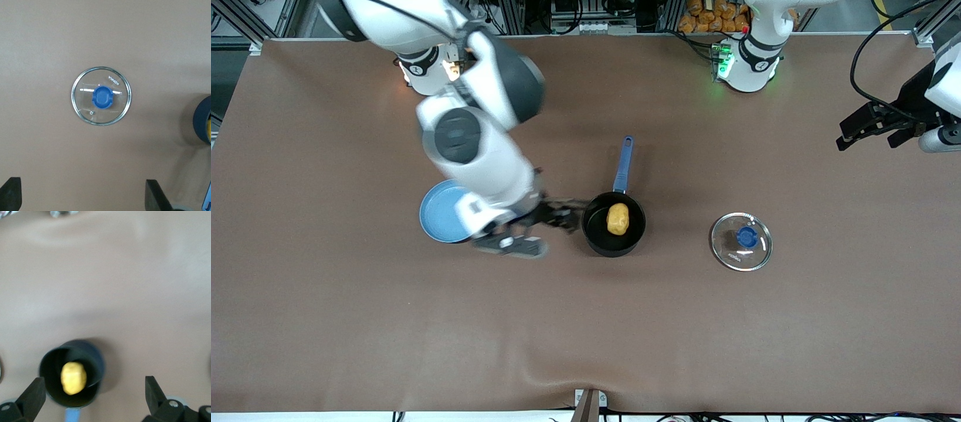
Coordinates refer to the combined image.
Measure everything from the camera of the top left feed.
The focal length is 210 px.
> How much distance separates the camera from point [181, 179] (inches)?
About 26.5 inches from the camera.
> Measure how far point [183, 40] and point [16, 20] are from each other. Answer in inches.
Roughly 18.8 inches in a straight line.
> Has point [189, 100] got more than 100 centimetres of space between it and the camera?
No
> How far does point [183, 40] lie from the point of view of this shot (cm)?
That's 62.2 centimetres.
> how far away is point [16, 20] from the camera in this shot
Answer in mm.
Depth: 575 millimetres.
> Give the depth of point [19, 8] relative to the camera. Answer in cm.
Somewhere near 57.3 centimetres.
